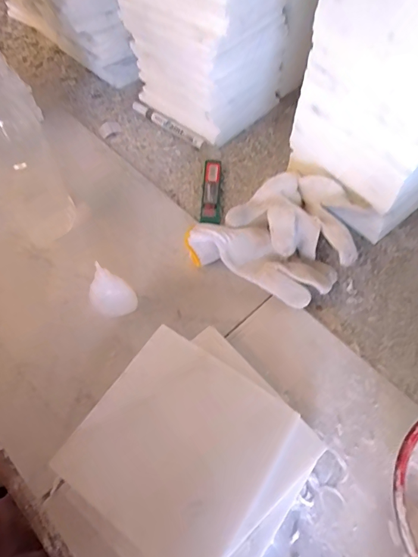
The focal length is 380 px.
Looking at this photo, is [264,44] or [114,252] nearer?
[114,252]

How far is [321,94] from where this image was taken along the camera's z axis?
40.9cm

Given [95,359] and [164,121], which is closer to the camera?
[95,359]

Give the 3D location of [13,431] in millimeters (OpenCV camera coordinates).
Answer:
(-185, 145, 363)

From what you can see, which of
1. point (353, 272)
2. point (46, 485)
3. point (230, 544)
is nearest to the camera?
point (230, 544)

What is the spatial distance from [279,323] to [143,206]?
9.19 inches

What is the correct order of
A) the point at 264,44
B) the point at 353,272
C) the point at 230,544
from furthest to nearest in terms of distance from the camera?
the point at 264,44, the point at 353,272, the point at 230,544

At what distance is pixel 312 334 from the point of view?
15.86 inches

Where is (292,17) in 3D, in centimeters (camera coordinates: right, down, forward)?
(11.2, -35.1, 51.8)

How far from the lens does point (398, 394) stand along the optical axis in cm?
38.0

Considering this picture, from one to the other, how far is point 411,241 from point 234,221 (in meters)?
0.234

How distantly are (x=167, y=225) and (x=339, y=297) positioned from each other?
22.5 centimetres

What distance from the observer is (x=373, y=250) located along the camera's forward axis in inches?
18.63

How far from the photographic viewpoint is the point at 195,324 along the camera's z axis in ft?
1.352

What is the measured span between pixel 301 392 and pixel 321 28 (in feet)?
1.142

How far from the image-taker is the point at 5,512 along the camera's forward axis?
39.5cm

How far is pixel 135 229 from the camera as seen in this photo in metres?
0.479

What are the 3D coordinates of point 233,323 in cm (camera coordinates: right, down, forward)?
(2.6, 4.8, 41.4)

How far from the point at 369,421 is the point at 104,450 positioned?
0.794 ft

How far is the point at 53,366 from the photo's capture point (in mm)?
389

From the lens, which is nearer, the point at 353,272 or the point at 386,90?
the point at 386,90

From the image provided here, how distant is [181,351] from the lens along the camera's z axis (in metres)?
0.364

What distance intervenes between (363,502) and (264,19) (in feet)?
1.757
